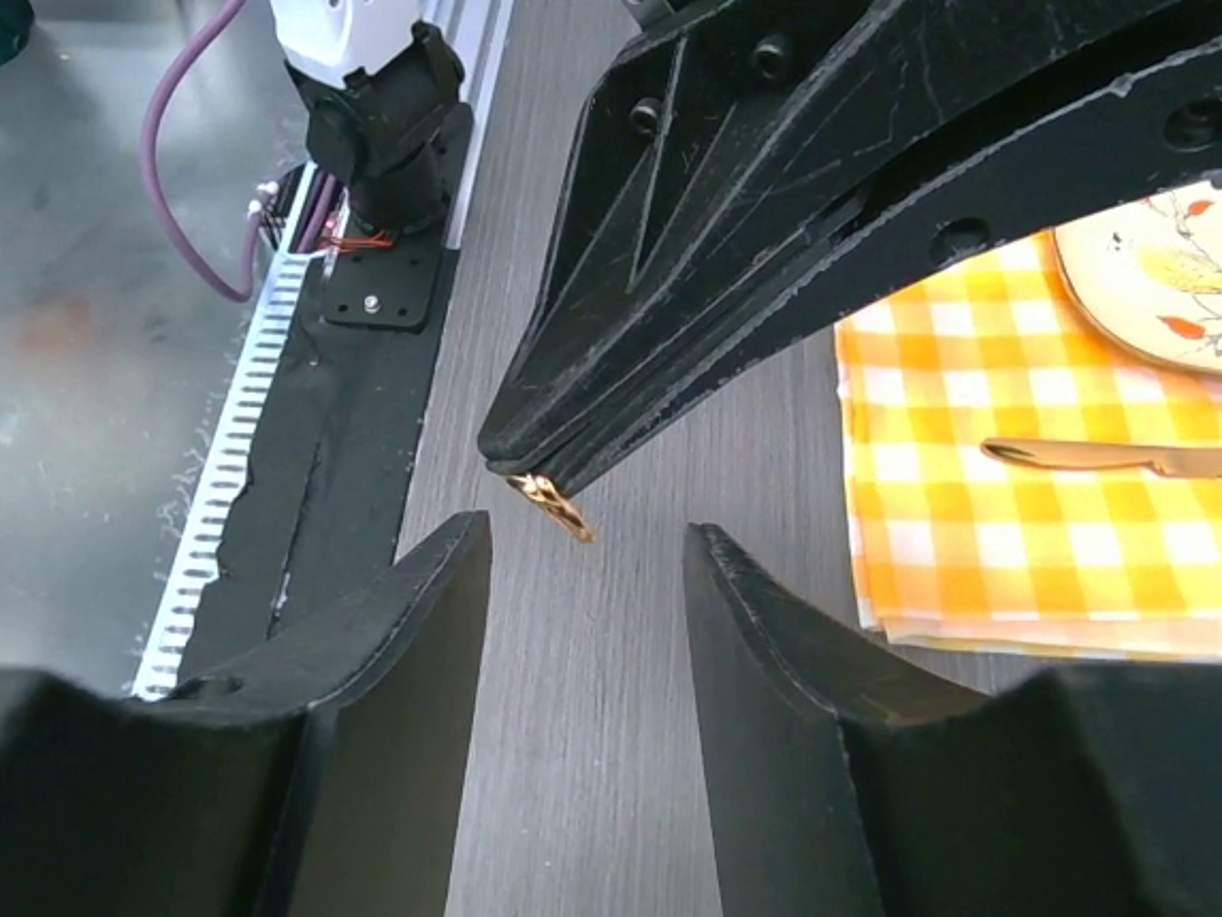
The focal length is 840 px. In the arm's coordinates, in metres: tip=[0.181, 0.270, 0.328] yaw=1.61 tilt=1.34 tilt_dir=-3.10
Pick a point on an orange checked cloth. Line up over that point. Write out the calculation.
Orange checked cloth: pixel (982, 553)
Going straight down, the gripper lands at: (596, 750)
Offset right in the picture: about 0.214 m
Offset up in the picture: about 0.102 m
Picture right, in the arm's axes = (cos(yaw), sin(yaw)) = (cos(1.61), sin(1.61)) = (-0.039, 0.999)
Picture up, in the arm's axes = (-sin(yaw), cos(yaw)) = (-0.999, -0.039)
Move = offset right * picture right + offset up * picture up = 0.214 * (-0.039, 0.999) + 0.102 * (-0.999, -0.039) = (-0.110, 0.210) m
Target = tip + move = (0.181, 0.270) + (-0.110, 0.210) = (0.071, 0.480) m
Distance to move = sqrt((-0.110)^2 + 0.210^2) = 0.237 m
Already lined up (within 0.02 m)? 0.237 >= 0.02, so no
